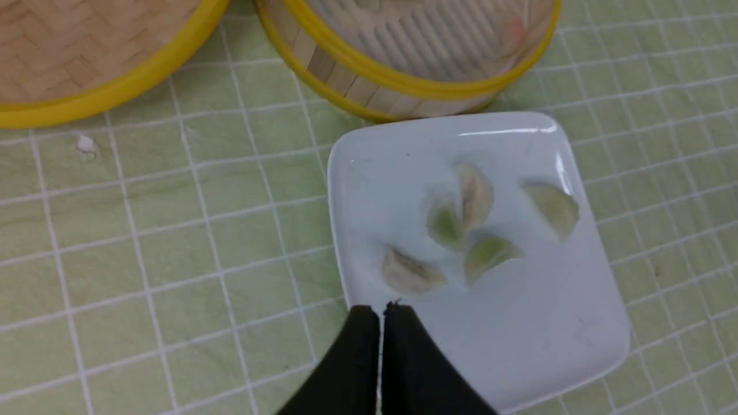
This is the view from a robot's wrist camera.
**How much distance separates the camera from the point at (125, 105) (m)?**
0.378 m

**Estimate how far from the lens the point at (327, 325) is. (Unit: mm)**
380 mm

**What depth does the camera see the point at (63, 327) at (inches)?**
13.0 in

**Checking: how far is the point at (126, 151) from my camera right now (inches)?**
14.5 in

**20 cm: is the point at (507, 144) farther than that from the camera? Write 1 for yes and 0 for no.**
1

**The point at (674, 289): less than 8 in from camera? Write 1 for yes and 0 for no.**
0

